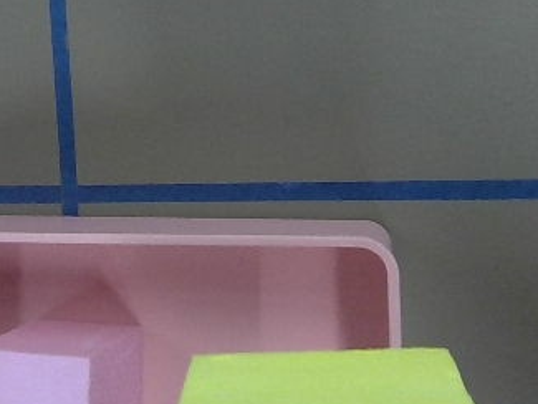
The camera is 15.4 inches above the work surface.
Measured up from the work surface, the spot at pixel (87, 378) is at 2.6 inches.
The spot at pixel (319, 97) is 0.0 inches above the work surface.
